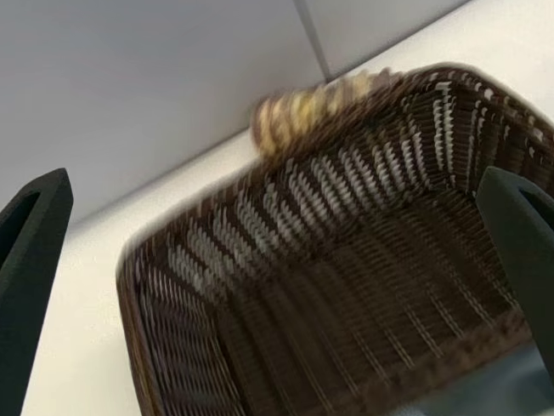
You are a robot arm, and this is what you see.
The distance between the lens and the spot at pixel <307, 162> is 42.2 centimeters.
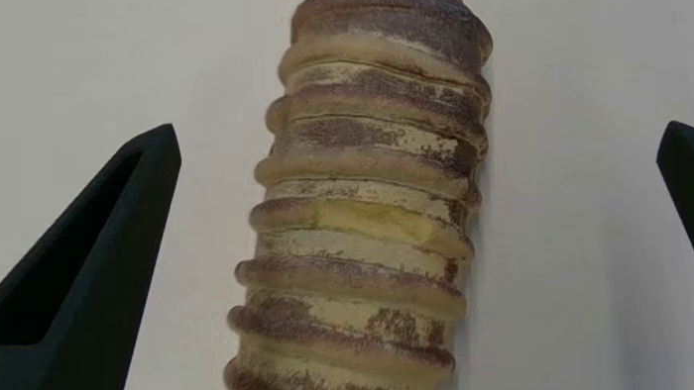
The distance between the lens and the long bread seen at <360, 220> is 16.8 centimeters.
